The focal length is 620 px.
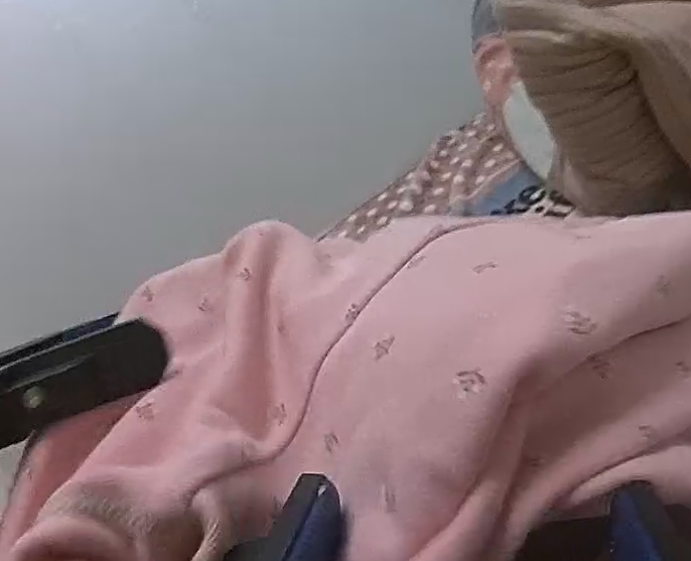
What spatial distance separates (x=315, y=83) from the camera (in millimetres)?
2065

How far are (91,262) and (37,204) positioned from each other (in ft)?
0.902

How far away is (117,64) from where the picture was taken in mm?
1874

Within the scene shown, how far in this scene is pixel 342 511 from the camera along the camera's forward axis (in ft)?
0.380

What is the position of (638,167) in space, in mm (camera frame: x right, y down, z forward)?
(247, -102, 485)

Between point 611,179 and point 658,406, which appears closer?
point 658,406

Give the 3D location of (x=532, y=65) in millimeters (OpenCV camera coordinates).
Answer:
(143, -175, 461)

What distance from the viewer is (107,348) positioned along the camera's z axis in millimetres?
148

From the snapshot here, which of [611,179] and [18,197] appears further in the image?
[18,197]

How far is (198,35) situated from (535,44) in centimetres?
173.3

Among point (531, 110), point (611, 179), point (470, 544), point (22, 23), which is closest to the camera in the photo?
point (470, 544)

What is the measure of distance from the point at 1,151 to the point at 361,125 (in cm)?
125.8

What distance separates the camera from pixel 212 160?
2032 millimetres

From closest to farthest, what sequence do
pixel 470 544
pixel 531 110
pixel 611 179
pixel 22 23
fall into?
pixel 470 544
pixel 611 179
pixel 531 110
pixel 22 23

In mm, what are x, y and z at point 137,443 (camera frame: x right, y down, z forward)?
(-51, 38, 141)

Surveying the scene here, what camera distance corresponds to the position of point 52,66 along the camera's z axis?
71.40 inches

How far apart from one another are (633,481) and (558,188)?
61.3 centimetres

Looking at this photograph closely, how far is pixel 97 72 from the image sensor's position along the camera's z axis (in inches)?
73.15

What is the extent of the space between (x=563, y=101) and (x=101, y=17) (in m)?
1.834

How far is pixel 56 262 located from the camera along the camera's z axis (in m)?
1.960

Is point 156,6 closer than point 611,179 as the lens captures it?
No

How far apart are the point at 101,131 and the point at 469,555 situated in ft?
6.795

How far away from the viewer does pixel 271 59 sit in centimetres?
200.7
